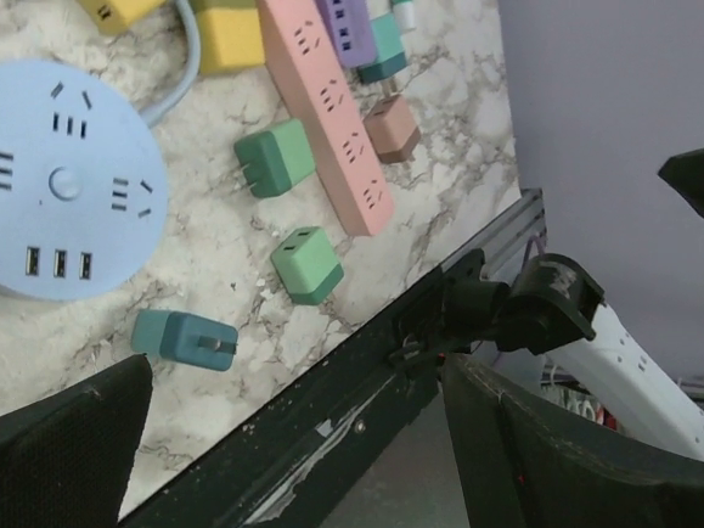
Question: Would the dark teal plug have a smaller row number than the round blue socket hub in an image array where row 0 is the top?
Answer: no

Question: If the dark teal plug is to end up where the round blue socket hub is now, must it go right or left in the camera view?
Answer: left

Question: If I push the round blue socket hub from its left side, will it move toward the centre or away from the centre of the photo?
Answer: toward the centre

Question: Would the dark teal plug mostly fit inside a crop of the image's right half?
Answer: no

